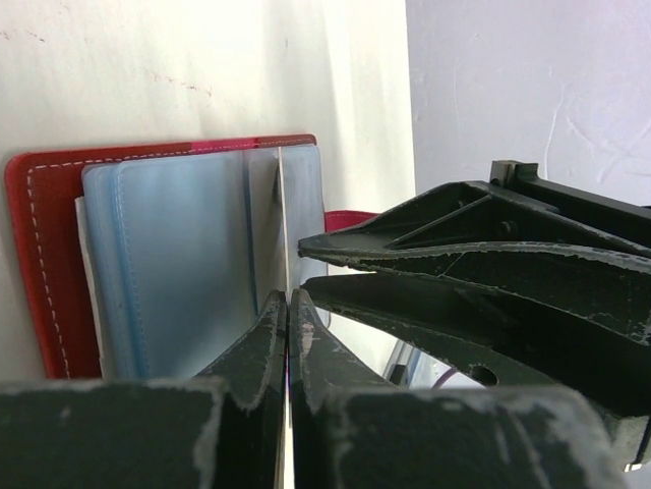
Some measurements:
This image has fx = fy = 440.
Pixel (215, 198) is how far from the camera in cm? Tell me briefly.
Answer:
Looking through the camera, pixel (215, 198) is about 14.1 centimetres away.
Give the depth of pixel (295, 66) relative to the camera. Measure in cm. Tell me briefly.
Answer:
The camera is separated from pixel (295, 66) by 20.8 centimetres.
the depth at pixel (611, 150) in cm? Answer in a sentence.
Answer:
From the viewpoint of this photo, pixel (611, 150) is 47.5 centimetres away.
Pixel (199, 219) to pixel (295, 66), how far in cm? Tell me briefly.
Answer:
From pixel (199, 219) to pixel (295, 66) it is 10.9 centimetres.
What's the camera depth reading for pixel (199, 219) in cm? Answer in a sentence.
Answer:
In this image, the depth of pixel (199, 219) is roughly 13.4 centimetres.
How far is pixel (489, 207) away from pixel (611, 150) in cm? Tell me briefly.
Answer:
Pixel (489, 207) and pixel (611, 150) sit about 38.9 centimetres from each other.
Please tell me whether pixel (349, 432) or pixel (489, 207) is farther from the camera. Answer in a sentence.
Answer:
In terms of distance to the camera, between pixel (349, 432) and pixel (489, 207) the larger belongs to pixel (489, 207).
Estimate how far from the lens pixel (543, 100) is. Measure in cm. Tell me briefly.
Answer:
The z-distance from the camera to pixel (543, 100) is 48.1 centimetres.
